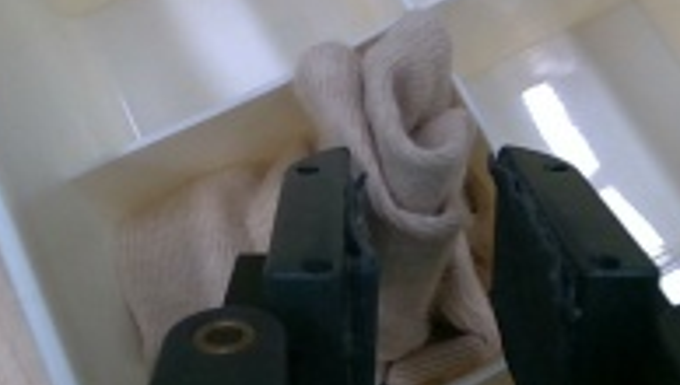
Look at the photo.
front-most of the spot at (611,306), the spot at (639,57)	the spot at (611,306)
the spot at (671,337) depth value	2.5 inches
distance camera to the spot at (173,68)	7.1 inches
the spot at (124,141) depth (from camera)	6.8 inches
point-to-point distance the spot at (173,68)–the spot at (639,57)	4.3 inches
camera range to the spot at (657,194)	6.6 inches
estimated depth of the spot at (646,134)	6.7 inches
